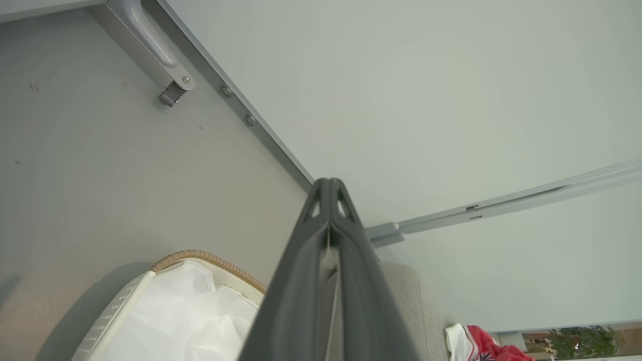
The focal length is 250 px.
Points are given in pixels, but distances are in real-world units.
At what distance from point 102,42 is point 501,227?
1.227 m

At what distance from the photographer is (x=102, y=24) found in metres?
0.497

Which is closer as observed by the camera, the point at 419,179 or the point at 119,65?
the point at 119,65

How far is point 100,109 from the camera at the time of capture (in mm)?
450

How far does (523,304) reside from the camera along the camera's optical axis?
1101mm

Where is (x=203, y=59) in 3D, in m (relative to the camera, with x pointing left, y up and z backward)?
(0.357, 0.397, -0.722)

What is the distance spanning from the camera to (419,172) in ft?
2.463

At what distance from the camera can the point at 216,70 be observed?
0.653m

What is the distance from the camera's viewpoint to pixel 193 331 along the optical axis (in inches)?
16.16

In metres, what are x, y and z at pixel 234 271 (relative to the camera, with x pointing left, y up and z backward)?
(0.145, -0.135, -0.405)

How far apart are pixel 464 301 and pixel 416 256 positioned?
0.432m

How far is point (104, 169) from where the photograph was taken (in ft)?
1.398

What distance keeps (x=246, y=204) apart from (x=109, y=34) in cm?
49.5

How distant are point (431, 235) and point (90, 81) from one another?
1.058m

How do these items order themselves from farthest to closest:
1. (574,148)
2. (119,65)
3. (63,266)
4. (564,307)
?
(564,307)
(574,148)
(119,65)
(63,266)

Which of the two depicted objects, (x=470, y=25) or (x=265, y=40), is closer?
(x=470, y=25)

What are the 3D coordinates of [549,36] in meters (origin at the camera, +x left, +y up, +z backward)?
(-0.469, 0.318, -0.469)

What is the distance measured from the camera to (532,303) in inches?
42.50

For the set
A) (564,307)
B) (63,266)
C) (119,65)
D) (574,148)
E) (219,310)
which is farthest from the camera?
(564,307)

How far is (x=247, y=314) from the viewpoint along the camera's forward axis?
1.576 feet

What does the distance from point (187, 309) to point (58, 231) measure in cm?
22.9

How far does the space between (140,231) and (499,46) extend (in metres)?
0.817

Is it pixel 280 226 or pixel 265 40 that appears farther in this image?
pixel 280 226
